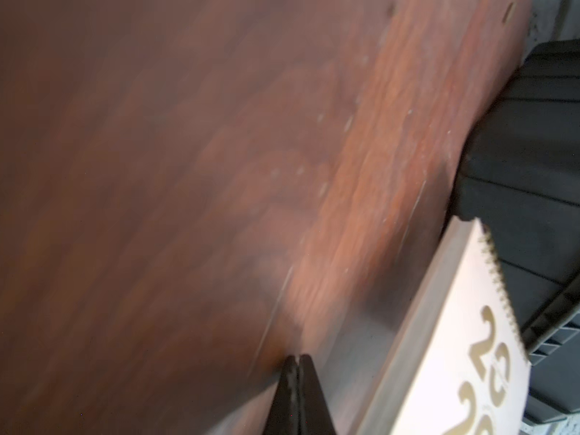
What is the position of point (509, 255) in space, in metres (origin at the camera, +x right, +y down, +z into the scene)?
(0.178, 0.028, 0.187)

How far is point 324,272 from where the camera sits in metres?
0.09

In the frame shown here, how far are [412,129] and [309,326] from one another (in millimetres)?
88

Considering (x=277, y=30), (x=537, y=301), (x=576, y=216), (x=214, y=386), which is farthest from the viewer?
(x=537, y=301)

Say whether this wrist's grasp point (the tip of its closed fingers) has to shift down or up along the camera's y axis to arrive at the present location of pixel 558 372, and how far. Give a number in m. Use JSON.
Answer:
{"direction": "down", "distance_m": 0.087}

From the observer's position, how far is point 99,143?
3.6 centimetres

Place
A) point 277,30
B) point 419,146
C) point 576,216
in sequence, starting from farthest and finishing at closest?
point 576,216, point 419,146, point 277,30

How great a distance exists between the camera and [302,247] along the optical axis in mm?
76

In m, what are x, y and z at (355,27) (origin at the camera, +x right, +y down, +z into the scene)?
(0.016, -0.044, 0.060)

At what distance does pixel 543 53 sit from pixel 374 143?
0.856 feet

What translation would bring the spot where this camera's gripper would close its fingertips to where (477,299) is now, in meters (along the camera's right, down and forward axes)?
(0.102, -0.008, 0.038)

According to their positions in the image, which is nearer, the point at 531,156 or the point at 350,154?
the point at 350,154

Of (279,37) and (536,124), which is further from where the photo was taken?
(536,124)

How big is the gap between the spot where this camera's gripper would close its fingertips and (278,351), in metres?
0.01

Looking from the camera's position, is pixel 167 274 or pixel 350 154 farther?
pixel 350 154

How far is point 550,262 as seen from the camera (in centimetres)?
16.8

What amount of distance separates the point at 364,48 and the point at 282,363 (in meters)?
0.10

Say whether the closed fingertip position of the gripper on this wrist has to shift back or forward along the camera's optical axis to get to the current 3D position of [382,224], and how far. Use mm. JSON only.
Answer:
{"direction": "forward", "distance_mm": 20}

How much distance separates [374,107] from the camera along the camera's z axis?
7.7cm

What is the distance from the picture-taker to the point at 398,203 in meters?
0.12

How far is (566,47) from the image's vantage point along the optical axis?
0.20 metres

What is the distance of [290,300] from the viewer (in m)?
0.08

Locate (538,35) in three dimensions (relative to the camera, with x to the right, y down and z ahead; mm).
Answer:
(244, -167, 229)

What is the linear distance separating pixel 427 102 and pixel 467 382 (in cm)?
13.5

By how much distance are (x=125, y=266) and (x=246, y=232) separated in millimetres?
24

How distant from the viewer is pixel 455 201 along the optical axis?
7.70 inches

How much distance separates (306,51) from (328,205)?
40 mm
